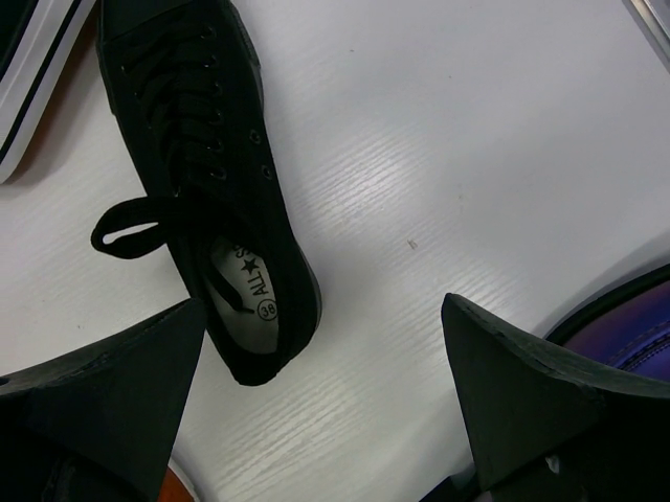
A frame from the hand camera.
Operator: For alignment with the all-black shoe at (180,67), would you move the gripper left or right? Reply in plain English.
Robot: From the hand's current position, the all-black shoe at (180,67) is to the left.
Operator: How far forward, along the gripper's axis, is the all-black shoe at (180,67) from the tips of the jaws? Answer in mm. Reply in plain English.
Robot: Looking down the gripper's axis, the fingertips are behind the all-black shoe at (180,67) by 131 mm.
